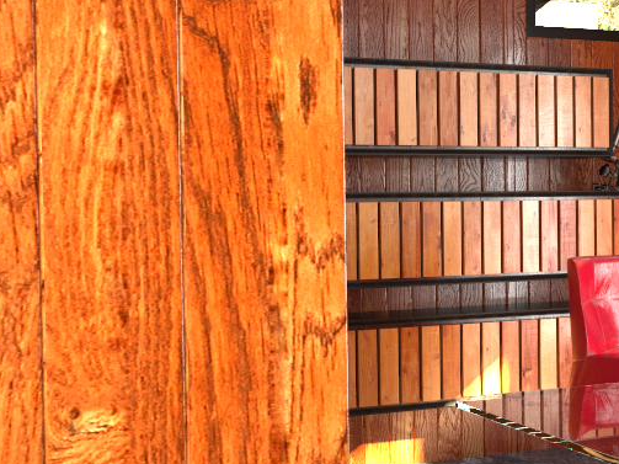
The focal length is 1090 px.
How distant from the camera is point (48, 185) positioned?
0.92 m

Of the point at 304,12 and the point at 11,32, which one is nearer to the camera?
the point at 11,32

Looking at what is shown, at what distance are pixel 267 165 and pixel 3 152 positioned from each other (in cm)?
22

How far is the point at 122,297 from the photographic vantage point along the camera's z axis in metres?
0.94

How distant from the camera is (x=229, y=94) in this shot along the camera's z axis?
38.3 inches

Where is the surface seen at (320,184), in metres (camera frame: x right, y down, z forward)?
(0.01, -0.04, 1.00)

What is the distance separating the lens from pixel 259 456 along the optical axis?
3.24 ft

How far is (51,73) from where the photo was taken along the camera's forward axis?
923 millimetres

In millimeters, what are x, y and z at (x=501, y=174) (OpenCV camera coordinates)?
(877, -265, 4939)

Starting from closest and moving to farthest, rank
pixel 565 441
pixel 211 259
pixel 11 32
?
pixel 11 32 → pixel 211 259 → pixel 565 441

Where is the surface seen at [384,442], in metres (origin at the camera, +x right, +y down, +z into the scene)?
(0.33, 0.92, 4.77)

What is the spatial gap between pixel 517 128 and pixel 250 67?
12.4 feet

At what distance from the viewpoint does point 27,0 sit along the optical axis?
92 centimetres

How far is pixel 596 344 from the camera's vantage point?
366 cm

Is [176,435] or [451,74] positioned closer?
[176,435]

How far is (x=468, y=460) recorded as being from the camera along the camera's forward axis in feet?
15.9

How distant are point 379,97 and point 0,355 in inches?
141

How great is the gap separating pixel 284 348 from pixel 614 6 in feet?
15.0

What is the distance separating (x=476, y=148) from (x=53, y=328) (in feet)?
12.4

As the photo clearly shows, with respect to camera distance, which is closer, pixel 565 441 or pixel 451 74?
pixel 565 441

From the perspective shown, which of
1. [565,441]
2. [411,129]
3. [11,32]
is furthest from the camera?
[411,129]

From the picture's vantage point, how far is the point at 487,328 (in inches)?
180

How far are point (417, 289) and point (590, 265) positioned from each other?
3.64ft
